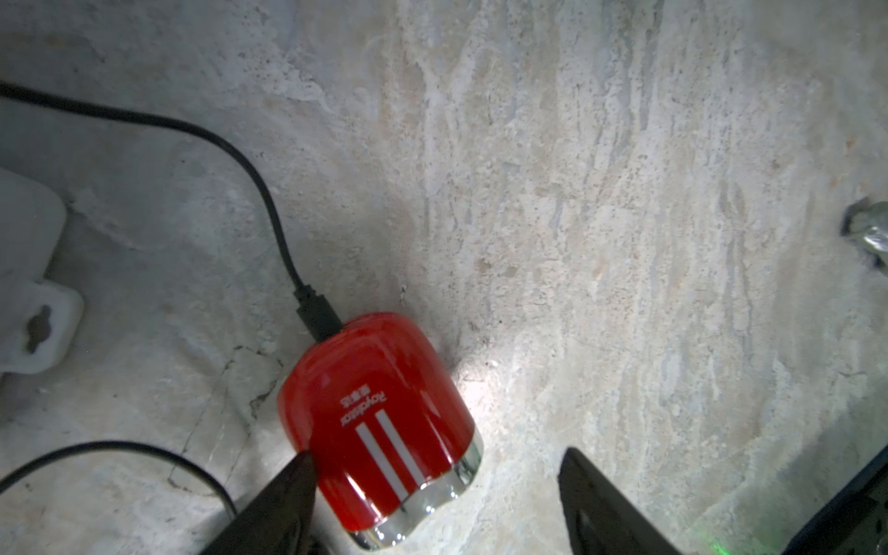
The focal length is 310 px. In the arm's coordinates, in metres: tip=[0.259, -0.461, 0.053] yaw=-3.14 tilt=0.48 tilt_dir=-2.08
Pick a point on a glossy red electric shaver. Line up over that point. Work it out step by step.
Glossy red electric shaver: at (379, 422)
Spot straight below the gripper: (436, 455)
Error right in the image ≈ -0.018 m
Error up in the image ≈ 0.011 m
Image right, in the arm's axes = (cos(yaw), sin(yaw)) = (cos(-3.14), sin(-3.14)) = (-1.000, -0.002)
Image up, in the arm's axes = (-sin(yaw), cos(yaw)) = (0.002, -1.000)
Move = error right × image right + error up × image up = -0.018 × (-1.000, -0.002) + 0.011 × (0.002, -1.000) = (0.018, -0.011) m
Target = tip + move = (0.259, -0.461) + (0.018, -0.011) = (0.277, -0.472) m
Length of the move = √(0.018² + (-0.011)²) = 0.021 m
Lined up to begin with (within 0.02 m)? 0.021 ≥ 0.02, so no
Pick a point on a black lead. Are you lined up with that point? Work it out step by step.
Black lead: at (269, 202)
Spot straight below the gripper: (436, 455)
Error right in the image ≈ -0.055 m
Error up in the image ≈ 0.078 m
Image right, in the arm's axes = (cos(yaw), sin(yaw)) = (cos(-3.14), sin(-3.14)) = (-1.000, -0.002)
Image up, in the arm's axes = (-sin(yaw), cos(yaw)) = (0.002, -1.000)
Move = error right × image right + error up × image up = -0.055 × (-1.000, -0.002) + 0.078 × (0.002, -1.000) = (0.055, -0.078) m
Target = tip + move = (0.259, -0.461) + (0.055, -0.078) = (0.314, -0.539) m
Length of the move = √(0.055² + (-0.078)²) = 0.095 m
Lined up (within 0.02 m)? 0.095 ≥ 0.02, so no
